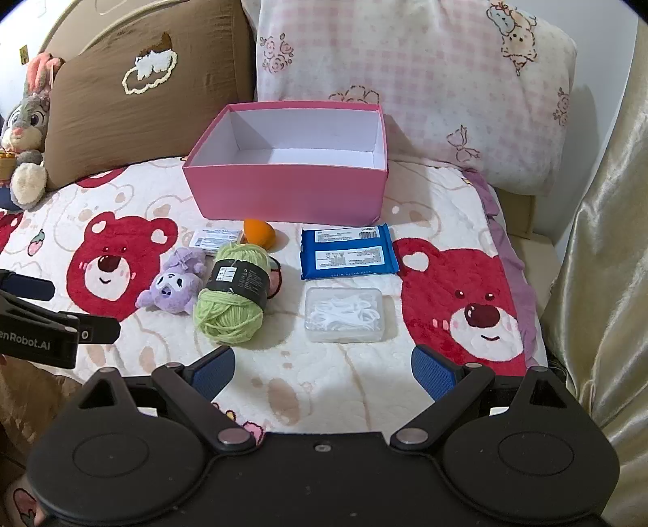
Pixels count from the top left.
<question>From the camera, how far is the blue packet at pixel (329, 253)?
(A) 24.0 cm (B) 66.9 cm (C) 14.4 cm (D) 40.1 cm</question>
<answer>(D) 40.1 cm</answer>
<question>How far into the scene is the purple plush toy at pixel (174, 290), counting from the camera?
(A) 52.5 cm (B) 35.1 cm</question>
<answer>(B) 35.1 cm</answer>
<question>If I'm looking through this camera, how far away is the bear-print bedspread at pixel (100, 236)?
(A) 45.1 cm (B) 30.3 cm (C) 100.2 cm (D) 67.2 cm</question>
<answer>(A) 45.1 cm</answer>
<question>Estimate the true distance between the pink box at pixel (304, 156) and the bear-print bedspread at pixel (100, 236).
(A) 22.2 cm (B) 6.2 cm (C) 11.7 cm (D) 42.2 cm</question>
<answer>(D) 42.2 cm</answer>
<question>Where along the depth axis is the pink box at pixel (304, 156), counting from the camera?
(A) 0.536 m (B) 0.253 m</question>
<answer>(A) 0.536 m</answer>
